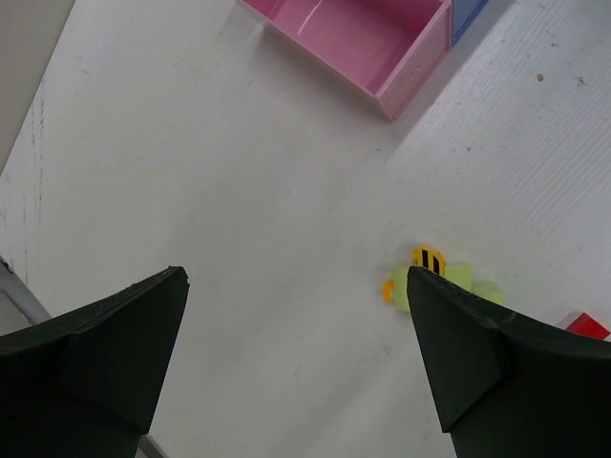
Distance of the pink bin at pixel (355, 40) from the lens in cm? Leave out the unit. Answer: 32.7
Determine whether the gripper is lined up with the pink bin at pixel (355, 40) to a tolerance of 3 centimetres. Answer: no
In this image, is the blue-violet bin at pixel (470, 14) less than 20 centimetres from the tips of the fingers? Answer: no
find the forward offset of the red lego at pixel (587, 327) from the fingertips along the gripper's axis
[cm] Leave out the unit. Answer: 3.5
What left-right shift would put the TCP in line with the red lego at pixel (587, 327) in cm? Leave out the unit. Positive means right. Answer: 21.1
